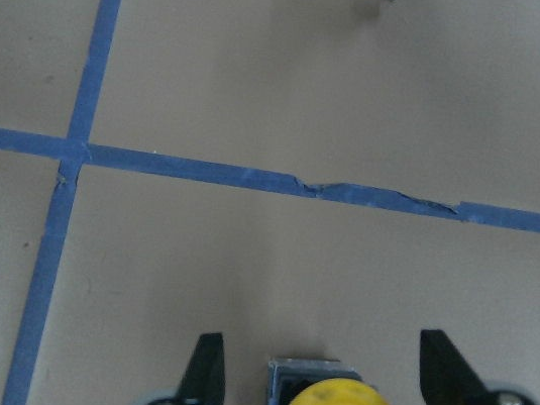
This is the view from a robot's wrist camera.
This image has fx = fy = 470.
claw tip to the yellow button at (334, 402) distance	1.1 inches.
